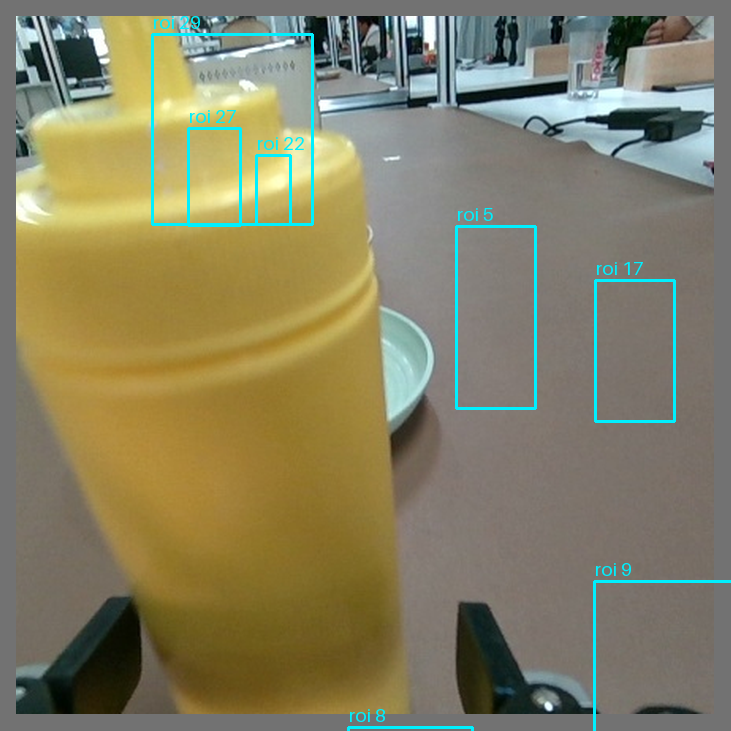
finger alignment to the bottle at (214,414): Left: 9 mm, up: 66 mm.
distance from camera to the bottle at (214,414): 90 mm.
